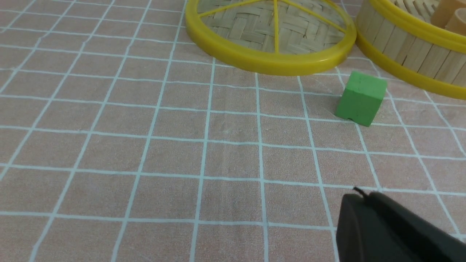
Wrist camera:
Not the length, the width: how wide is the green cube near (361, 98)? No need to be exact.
~35 mm
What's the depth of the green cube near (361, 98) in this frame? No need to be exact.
~306 mm
